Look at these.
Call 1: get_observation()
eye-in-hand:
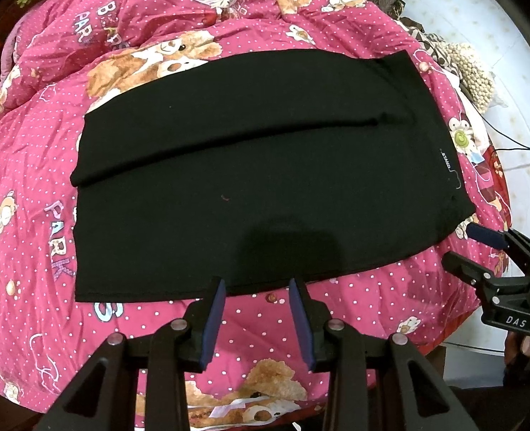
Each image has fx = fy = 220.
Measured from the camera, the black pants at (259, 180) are twenty-three centimetres away.
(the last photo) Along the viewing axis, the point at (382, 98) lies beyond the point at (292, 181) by five centimetres.
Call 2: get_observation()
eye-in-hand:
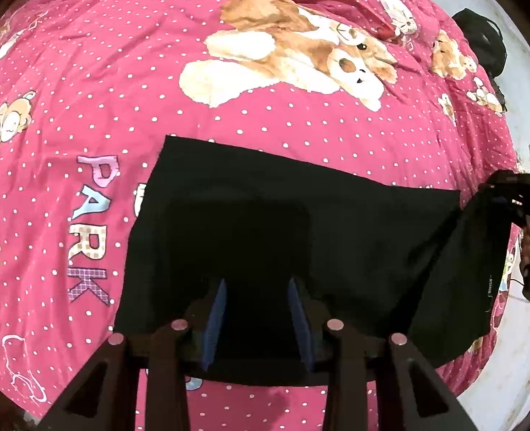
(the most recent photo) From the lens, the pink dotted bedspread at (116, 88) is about twelve centimetres away.
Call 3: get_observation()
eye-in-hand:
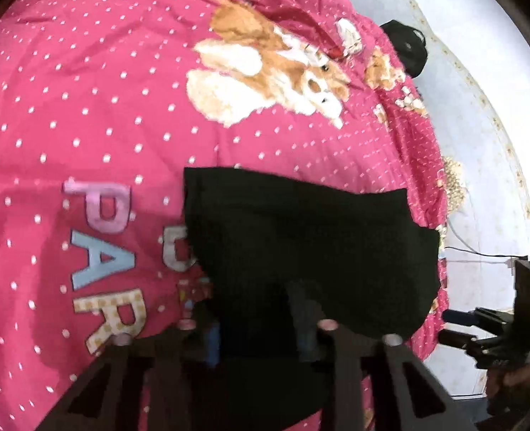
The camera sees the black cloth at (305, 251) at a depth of fifteen centimetres.
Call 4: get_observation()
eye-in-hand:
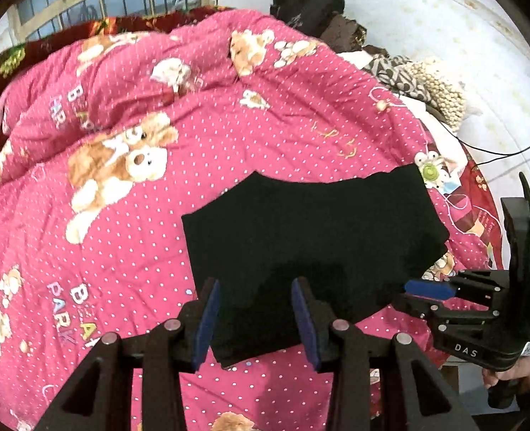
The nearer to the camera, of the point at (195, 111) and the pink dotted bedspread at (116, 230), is the pink dotted bedspread at (116, 230).
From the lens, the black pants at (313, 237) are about twenty-eight centimetres away.
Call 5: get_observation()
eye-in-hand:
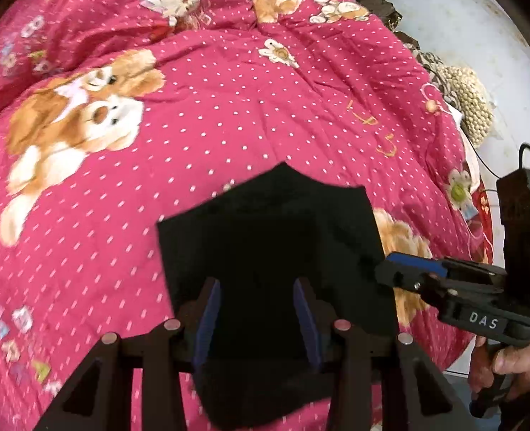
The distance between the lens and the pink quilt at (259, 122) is twenty-two centimetres.
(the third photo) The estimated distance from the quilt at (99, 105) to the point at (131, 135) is three centimetres.
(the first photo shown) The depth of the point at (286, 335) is nineteen centimetres.
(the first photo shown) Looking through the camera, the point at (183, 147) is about twenty-two centimetres away.
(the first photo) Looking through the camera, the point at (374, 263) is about twenty-two centimetres away.
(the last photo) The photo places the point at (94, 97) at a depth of sixteen centimetres.
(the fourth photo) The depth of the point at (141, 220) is twenty-eight centimetres.
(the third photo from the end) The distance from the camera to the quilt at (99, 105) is eight centimetres.
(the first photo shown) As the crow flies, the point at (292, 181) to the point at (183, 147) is thirteen centimetres.
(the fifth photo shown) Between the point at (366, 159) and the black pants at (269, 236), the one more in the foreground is the black pants at (269, 236).
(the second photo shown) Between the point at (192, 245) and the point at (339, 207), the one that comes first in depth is the point at (192, 245).
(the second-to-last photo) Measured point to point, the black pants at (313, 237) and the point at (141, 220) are twenty-four centimetres apart.
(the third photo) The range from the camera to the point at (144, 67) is ten centimetres.
